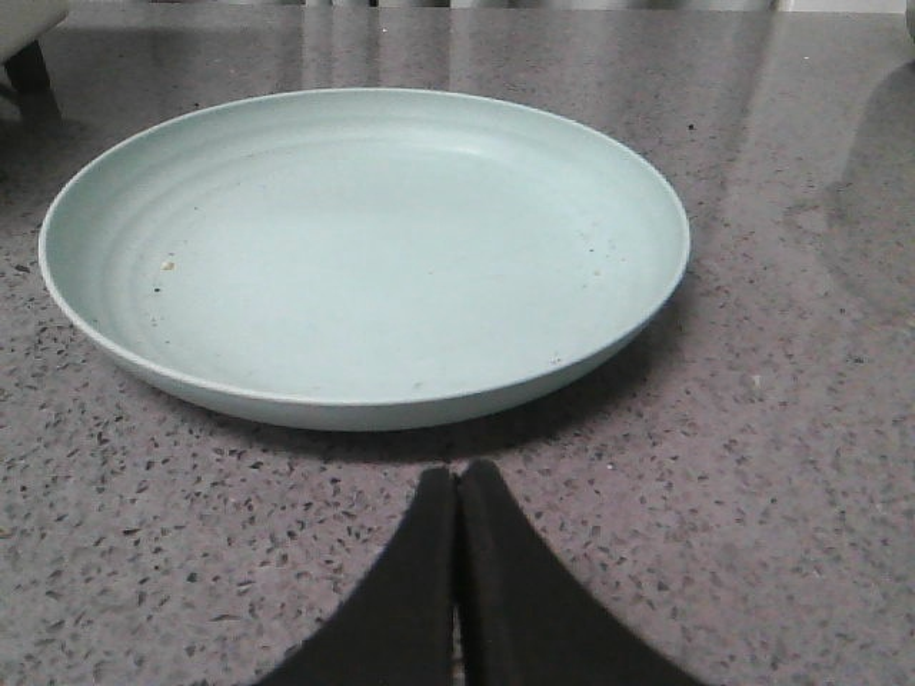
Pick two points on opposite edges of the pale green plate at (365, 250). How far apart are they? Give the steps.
True size ≈ 18.2 cm
Opposite edges: (39, 260), (688, 260)
Size in the image = 688 - 39 = 649 px
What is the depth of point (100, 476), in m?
0.17
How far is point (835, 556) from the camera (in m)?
0.16
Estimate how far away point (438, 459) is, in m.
0.18
